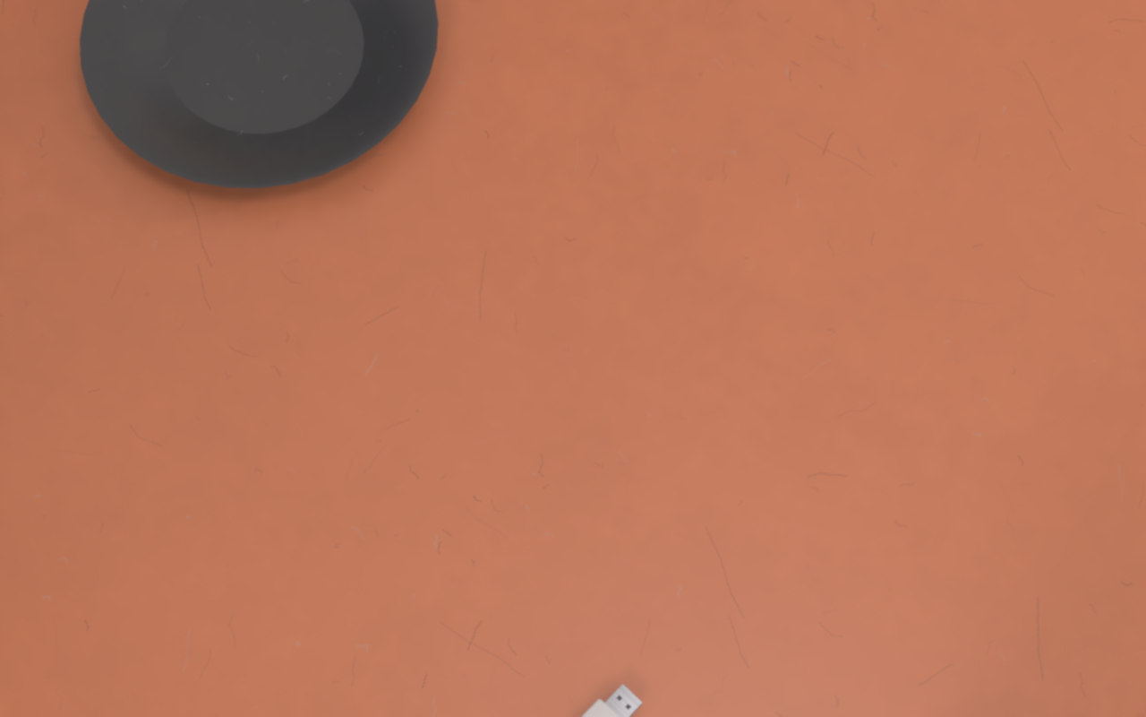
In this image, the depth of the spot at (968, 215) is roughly 813 mm.
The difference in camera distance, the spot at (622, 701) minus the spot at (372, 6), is -136 mm.
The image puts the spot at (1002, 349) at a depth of 785 mm.
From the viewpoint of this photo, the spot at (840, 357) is 782 mm away.
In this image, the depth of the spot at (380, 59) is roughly 833 mm.
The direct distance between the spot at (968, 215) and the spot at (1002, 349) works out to 72 mm.
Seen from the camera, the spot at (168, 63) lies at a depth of 836 mm.
